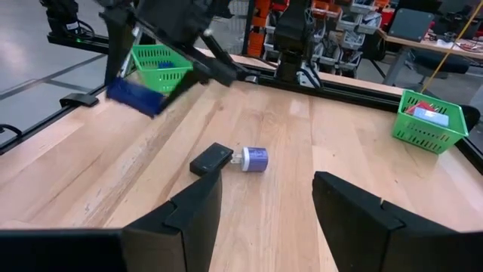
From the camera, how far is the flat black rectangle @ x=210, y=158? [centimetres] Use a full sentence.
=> The flat black rectangle @ x=210, y=158 lies at roughly 34.6 cm from the camera.
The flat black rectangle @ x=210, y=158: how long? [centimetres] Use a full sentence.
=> The maximum extent of the flat black rectangle @ x=210, y=158 is roughly 6.4 cm.
